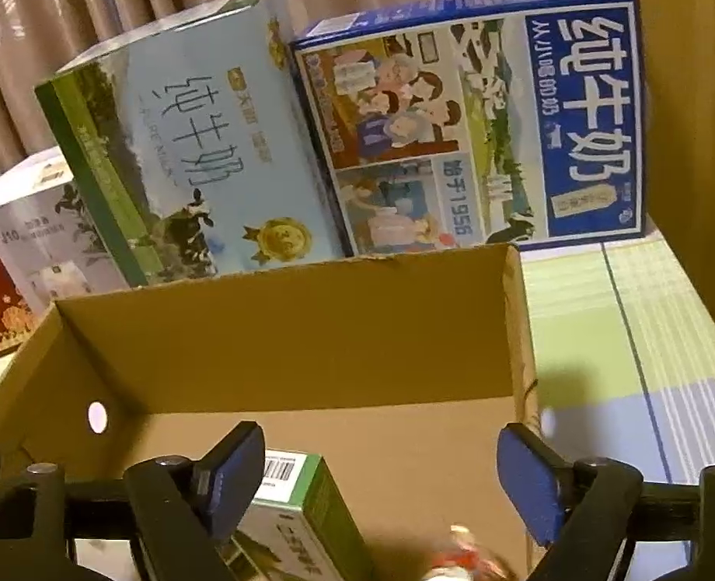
Distance from the point at column 627, row 516 to the point at column 136, row 12 in cm? Tell me briefly. -> 141.7 centimeters
Give me the range from the camera to the point at column 324, row 288. Answer in cm. Answer in a sentence. -> It's about 34.6 centimeters away.
Depth estimate for the point at column 136, row 12, please. Answer in cm. Tell me briefly. -> 118.1 centimeters or so.
